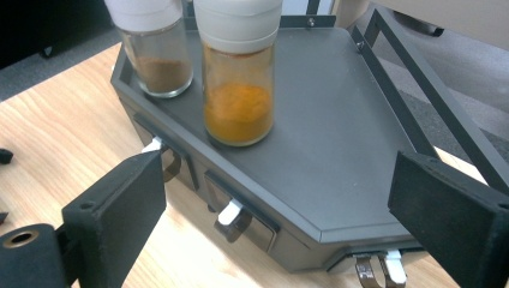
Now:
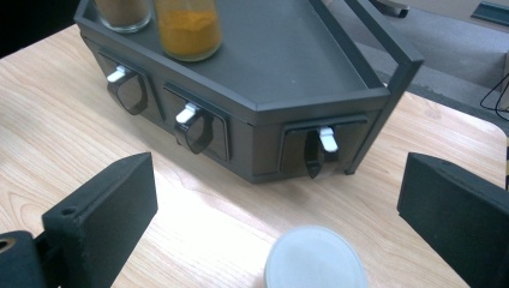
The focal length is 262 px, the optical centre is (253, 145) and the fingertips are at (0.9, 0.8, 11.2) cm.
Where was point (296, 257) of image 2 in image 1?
out of view
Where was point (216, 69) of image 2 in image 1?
[266, 158]
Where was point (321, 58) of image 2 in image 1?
[384, 148]
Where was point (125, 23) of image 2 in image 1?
[164, 90]
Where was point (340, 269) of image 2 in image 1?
out of view
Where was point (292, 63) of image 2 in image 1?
[352, 153]
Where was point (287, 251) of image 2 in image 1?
out of view
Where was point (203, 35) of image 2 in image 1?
[255, 125]
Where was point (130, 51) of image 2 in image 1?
[170, 130]
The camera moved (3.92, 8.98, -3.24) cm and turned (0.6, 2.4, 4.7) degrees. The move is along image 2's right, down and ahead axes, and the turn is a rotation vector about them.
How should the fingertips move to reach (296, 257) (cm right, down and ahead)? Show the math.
Same point in image 1: out of view, so can't triangulate
Depth: about 14.3 cm
Right of the camera = (x - centre x) * depth / focal length = (296 - 253) * 14.3 / 262 = 2.3 cm
Down from the camera = (y - centre y) * depth / focal length = (257 - 145) * 14.3 / 262 = 6.1 cm
Offset = (right, down, depth) - fingertips = (2.3, 6.1, 14.3) - (0.9, 0.8, 11.2) = (1.4, 5.3, 3.1) cm
If I closed now, would that point be between the fingertips? no
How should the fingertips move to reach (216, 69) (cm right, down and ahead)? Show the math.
Same point in image 1: (266, 158)
Lens distortion: small
With the camera's turn undone = (266, 158) rotated by (-0.6, -2.4, -4.7) degrees = (256, 160)
Shift in y = 160 - 69 = 91 px
Pixels from centre = 160 - 145 = 15 px
Depth = (focal length * move down - pixels from centre * move ahead) / shift = (262 * 8.98 - 15 * (-3.24)) / 91 = (2352.76 - (-48.6)) / 91 = 2401.36 / 91 = 26.4 cm
Right of the camera = (x - centre x) * depth / focal length = (216 - 253) * 26.4 / 262 = -3.7 cm
Down from the camera = (y - centre y) * depth / focal length = (69 - 145) * 26.4 / 262 = -7.7 cm
Offset = (right, down, depth) - fingertips = (-3.7, -7.7, 26.4) - (0.9, 0.8, 11.2) = (-4.6, -8.5, 15.2) cm
If I closed now, would that point be between the fingertips? no
